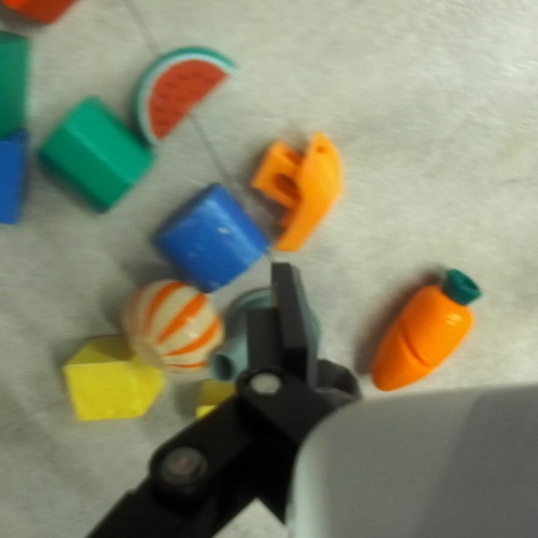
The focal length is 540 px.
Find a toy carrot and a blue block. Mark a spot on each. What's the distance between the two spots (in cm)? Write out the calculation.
Toy carrot: at (422, 337), depth ≈ 28.5 cm
Blue block: at (212, 237), depth ≈ 25.9 cm
Difference in the image plane ≈ 12.1 cm
Depth difference = 28.5 - 25.9 = 2.6 cm
Straight-line distance = sqrt(difference in the image plane^2 + depth difference^2) = sqrt(12.1^2 + 2.6^2) = 12.4 cm
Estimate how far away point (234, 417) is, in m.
0.105
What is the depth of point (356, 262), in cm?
29.8
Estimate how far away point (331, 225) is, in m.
0.289
